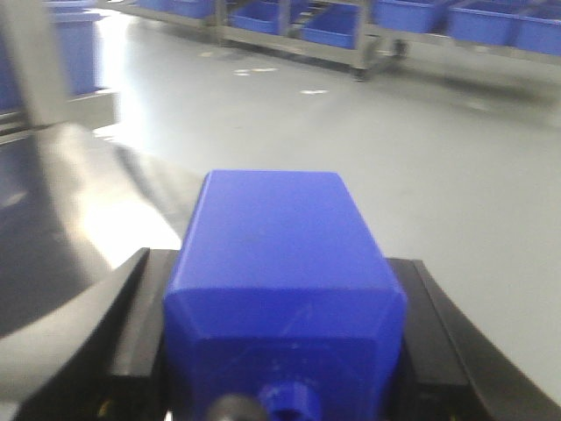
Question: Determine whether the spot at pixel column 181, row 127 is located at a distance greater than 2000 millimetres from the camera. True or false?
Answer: true

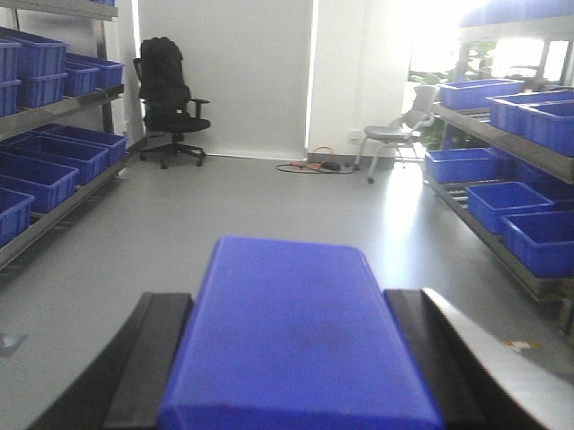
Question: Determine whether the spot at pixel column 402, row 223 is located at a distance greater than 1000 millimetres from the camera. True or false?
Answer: true

